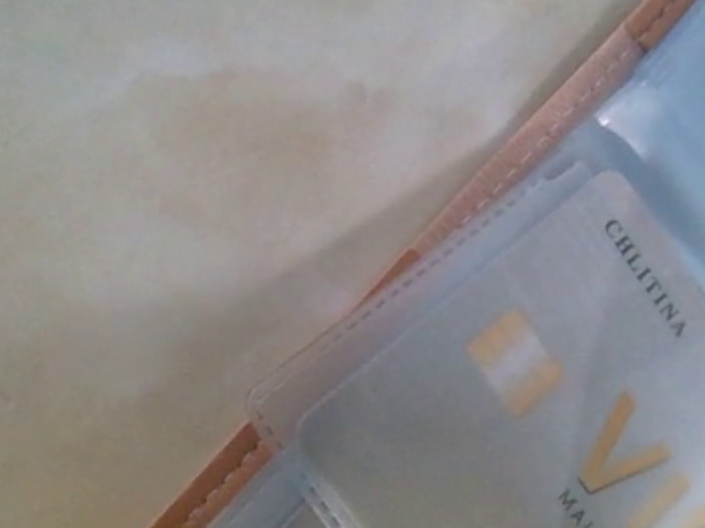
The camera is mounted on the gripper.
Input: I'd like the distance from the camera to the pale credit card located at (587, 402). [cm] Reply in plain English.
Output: 9.7 cm from the camera.
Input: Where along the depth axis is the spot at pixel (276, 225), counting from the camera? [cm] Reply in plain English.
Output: 10.2 cm, roughly.
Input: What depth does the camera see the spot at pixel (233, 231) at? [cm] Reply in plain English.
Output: That's 10.1 cm.
